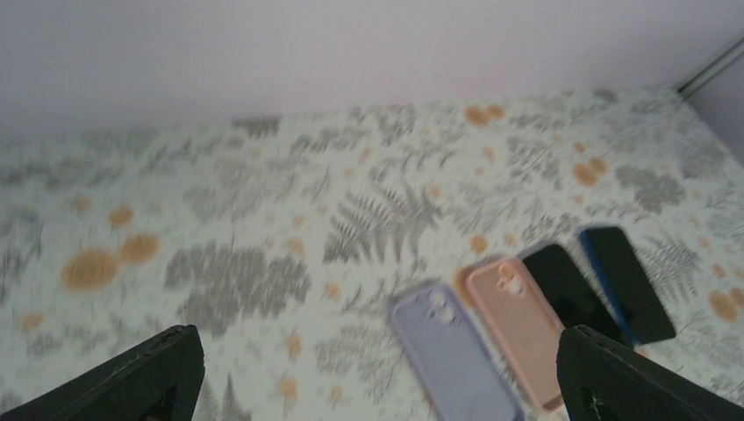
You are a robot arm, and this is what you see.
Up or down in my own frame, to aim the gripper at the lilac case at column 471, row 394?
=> In the tool frame, pointing straight at the lilac case at column 471, row 394 requires the gripper to move down.
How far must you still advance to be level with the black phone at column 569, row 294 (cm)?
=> Estimated 28.2 cm.
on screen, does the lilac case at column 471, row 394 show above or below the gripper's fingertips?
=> The lilac case at column 471, row 394 appears below the gripper's fingertips in the 2D image.
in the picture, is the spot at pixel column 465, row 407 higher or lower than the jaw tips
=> The spot at pixel column 465, row 407 is lower in the picture.
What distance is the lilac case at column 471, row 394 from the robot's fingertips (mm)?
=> Looks like 310 mm.
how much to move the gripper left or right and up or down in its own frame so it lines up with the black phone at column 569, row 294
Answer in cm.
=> Move 21.9 cm to the right and 19.9 cm down.
